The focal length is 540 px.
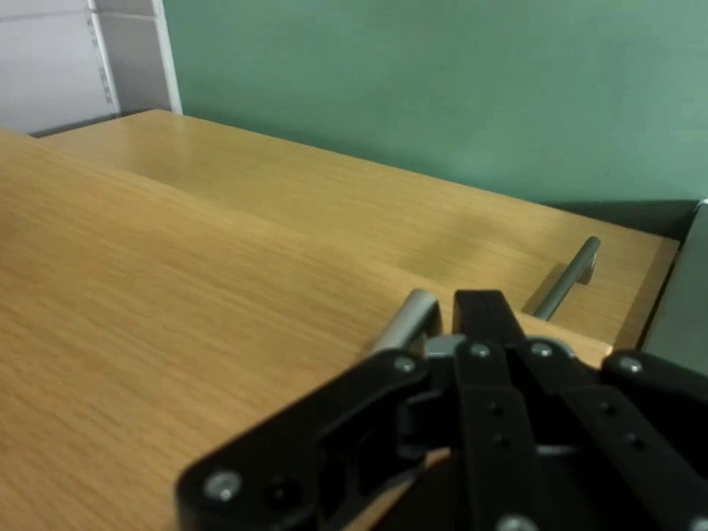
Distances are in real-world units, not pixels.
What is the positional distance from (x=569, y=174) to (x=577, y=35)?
0.399 feet

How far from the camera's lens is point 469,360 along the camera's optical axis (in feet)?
0.40

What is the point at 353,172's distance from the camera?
23.12 inches

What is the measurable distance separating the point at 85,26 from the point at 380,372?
84.8 centimetres

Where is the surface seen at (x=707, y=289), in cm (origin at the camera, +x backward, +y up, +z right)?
(-35.8, -1.6, 24.1)

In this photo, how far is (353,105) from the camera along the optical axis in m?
0.60

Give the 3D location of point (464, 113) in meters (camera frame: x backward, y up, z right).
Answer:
(-0.532, 0.151, 0.110)

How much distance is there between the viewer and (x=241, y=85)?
69.0 centimetres

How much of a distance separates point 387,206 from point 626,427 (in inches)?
17.18

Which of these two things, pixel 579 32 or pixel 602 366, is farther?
pixel 579 32

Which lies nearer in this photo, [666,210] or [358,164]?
[666,210]

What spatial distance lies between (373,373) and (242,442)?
0.03 m

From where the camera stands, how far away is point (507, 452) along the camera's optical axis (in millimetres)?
84

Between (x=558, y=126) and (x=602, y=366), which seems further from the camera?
(x=558, y=126)

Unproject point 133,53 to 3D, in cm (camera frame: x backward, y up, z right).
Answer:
(-77.3, 29.7, -30.8)

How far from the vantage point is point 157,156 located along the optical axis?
641 millimetres

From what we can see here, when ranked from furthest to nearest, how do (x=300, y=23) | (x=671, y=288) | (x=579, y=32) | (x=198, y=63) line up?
(x=198, y=63) → (x=300, y=23) → (x=579, y=32) → (x=671, y=288)

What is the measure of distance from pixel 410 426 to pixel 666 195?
445 mm

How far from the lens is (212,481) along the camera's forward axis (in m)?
0.09

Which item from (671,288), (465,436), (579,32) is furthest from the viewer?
(579,32)

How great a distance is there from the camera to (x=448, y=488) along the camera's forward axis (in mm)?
85

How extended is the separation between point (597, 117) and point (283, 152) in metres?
0.34

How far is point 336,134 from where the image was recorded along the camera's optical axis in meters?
0.64
